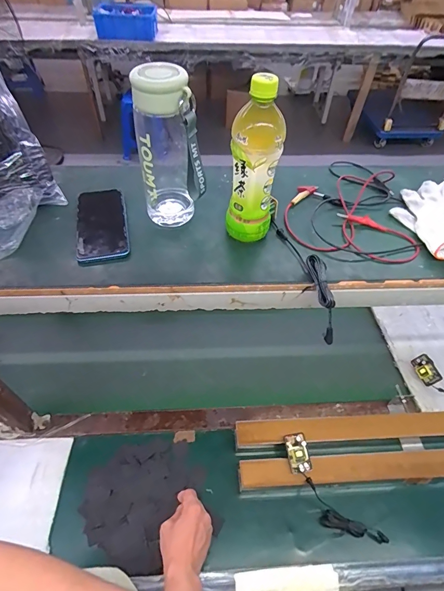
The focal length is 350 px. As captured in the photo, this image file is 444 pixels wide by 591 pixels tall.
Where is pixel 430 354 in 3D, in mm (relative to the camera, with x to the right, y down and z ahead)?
(568, 162, 939)

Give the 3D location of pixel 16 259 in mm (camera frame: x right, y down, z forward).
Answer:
(-299, -53, 503)

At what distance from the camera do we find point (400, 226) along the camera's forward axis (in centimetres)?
58.8

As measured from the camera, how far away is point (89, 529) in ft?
2.19

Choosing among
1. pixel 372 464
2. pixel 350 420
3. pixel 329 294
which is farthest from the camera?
pixel 350 420

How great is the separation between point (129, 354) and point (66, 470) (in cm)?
30.7

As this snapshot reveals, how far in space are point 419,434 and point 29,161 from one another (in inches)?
36.92

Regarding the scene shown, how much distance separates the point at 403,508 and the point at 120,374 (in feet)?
2.30

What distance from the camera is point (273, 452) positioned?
754mm

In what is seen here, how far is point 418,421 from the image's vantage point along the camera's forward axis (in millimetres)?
788

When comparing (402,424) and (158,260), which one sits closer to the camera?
(158,260)

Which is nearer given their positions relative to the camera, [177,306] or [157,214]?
[177,306]

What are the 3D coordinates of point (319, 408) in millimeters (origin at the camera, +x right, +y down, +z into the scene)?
(237, 275, 841)

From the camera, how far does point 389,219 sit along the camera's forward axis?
0.59 metres

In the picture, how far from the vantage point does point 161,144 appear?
49.0 centimetres

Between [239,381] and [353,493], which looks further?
[239,381]

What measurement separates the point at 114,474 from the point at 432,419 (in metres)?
0.72

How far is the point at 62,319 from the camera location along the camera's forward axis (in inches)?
38.41

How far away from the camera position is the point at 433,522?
70.0cm

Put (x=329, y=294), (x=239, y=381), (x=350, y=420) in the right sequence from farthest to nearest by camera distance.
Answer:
(x=239, y=381)
(x=350, y=420)
(x=329, y=294)

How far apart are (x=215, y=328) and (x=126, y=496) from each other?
17.74 inches

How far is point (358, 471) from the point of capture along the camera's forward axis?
0.71 metres

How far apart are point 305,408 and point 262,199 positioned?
0.56 m
